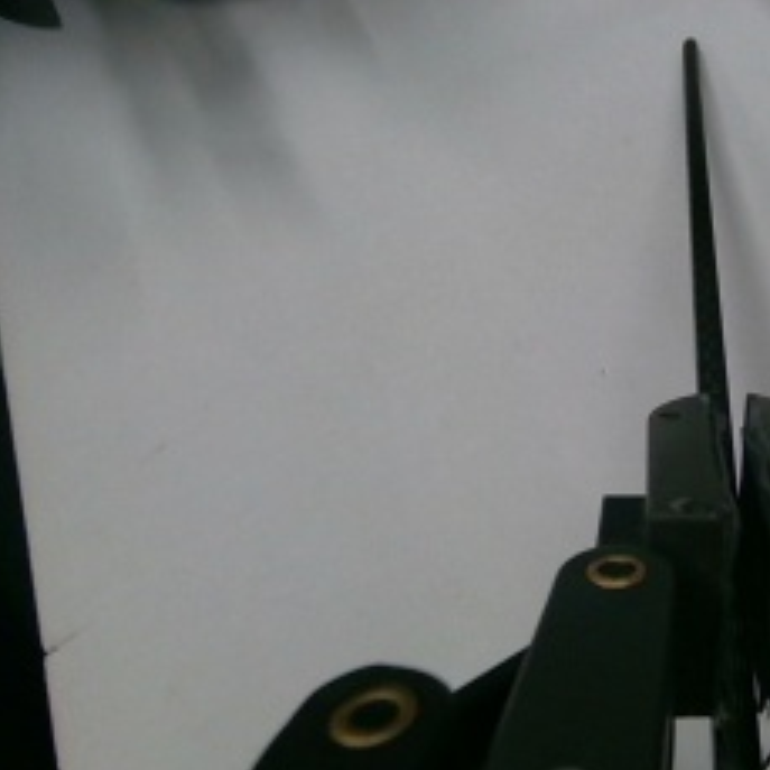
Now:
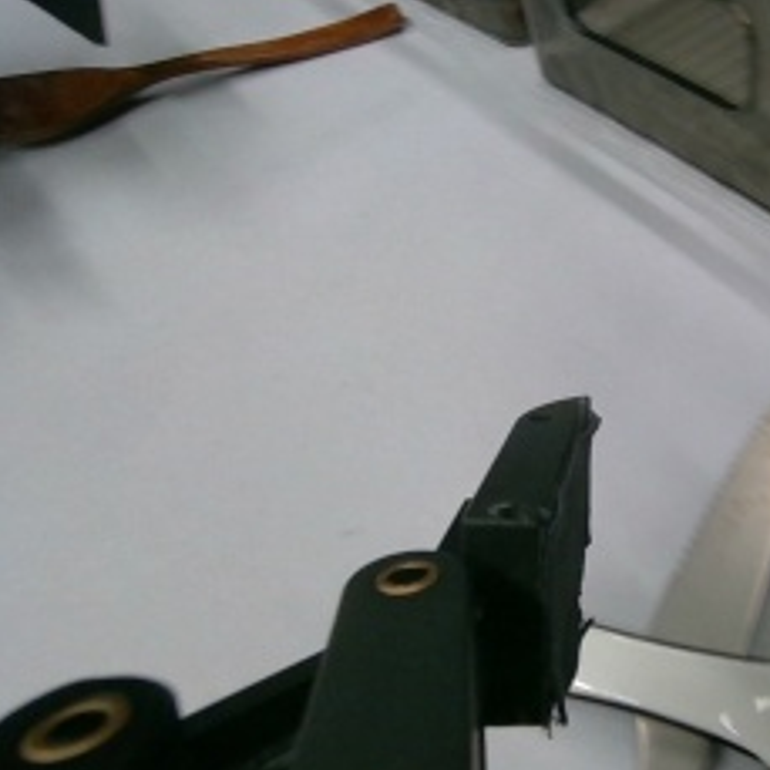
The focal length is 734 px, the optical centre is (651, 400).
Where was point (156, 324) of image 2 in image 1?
[375, 248]
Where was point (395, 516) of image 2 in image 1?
hidden
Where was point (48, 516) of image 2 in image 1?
[254, 478]
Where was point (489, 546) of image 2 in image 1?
on the gripper
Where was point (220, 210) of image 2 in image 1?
[450, 107]
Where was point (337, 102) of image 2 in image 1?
out of view
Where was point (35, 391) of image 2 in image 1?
[239, 310]
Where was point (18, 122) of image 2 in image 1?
out of view
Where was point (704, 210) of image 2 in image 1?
out of view
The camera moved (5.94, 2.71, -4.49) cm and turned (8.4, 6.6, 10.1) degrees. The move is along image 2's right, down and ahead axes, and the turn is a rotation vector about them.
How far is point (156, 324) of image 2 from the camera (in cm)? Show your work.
Match in image 1: (375, 248)
Lens distortion: small
With the camera's turn undone = (375, 248) rotated by (-8.4, -6.6, -10.1) degrees = (265, 412)
Disparity in x = 265 − 156 = 109 px
Pixels from centre = 265 − 651 = -386 px
Depth = (focal length × move right − pixels from centre × move ahead) / disparity = (734 × 5.94 − (-386) × (-4.49)) / 109 = (4359.96 − 1733.14) / 109 = 2626.82 / 109 = 24.1 cm
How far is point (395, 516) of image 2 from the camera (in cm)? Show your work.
Match in image 1: hidden, so can't triangulate
Estimated depth ≈ 18.3 cm
